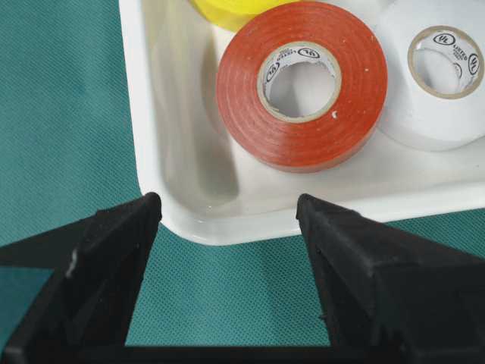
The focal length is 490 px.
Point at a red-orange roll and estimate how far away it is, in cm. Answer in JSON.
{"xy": [311, 32], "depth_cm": 21.6}
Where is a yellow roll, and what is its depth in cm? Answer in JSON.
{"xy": [231, 14], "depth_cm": 23.2}
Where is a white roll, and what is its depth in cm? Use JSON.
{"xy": [432, 39], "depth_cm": 24.1}
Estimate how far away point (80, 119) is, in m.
0.236
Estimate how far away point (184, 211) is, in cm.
18.7
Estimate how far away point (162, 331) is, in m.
0.216
